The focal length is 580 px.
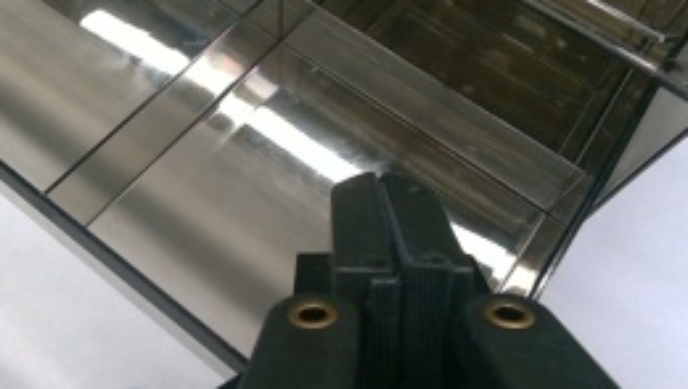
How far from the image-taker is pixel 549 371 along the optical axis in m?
0.061

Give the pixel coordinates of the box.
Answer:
(168,67)

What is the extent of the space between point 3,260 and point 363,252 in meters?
0.141

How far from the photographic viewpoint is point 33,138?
0.192m

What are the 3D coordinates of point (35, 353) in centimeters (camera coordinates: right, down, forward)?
(-8.8, 4.5, 16.1)

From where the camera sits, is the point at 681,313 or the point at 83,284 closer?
the point at 83,284

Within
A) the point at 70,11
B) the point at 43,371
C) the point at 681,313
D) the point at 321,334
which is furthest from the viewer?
the point at 70,11

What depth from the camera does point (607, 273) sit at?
0.201 meters

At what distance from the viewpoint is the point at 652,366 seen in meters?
0.187

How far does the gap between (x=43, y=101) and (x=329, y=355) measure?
17.9cm

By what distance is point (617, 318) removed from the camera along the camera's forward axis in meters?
0.193

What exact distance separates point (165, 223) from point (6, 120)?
0.070 metres

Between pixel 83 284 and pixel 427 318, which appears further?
pixel 83 284

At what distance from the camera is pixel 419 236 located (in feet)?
0.274

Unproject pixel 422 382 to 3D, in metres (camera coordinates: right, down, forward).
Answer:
(0.011, 0.026, 0.079)

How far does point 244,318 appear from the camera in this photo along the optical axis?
17.4cm

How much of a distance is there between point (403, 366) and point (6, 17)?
0.699ft

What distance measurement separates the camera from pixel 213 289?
17.6 cm
